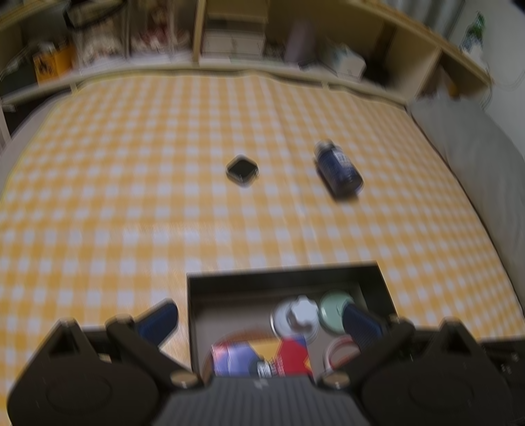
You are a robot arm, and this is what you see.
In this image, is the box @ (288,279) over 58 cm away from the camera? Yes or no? No.
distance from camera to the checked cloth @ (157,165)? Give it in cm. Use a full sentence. The checked cloth @ (157,165) lies at roughly 36.4 cm from the camera.
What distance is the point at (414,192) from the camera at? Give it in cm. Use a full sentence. From the viewpoint of this photo, the point at (414,192) is 46.3 cm away.
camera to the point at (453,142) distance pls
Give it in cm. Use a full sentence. The camera sees the point at (453,142) at a depth of 55.2 cm.
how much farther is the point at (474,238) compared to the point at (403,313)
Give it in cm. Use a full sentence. The distance from the camera to the point at (474,238) exceeds that to the point at (403,313) by 14.2 cm.
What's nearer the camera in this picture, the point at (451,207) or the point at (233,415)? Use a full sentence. Looking at the point at (451,207) and the point at (233,415), the camera sits closer to the point at (233,415).
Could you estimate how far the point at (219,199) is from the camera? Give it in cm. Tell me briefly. The depth of the point at (219,199) is 35.2 cm.
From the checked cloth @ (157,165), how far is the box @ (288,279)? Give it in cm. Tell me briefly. Straight-line distance, the checked cloth @ (157,165) to the box @ (288,279): 26.0 cm.
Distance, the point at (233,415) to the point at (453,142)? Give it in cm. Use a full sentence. Measured point to point, the point at (233,415) and the point at (453,142) are 77.8 cm apart.
